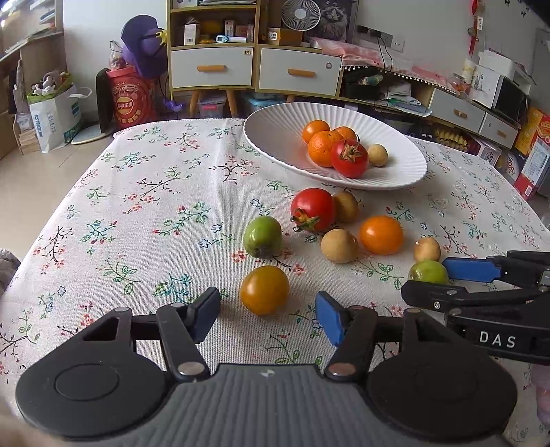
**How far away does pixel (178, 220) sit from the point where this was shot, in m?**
0.211 m.

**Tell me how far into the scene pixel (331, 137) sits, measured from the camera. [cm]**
25.2 cm.

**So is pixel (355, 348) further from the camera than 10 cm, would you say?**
Nope.

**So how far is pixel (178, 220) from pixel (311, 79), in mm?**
1071 mm.

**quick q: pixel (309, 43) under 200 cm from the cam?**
Yep.

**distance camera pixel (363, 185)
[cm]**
19.0 cm.

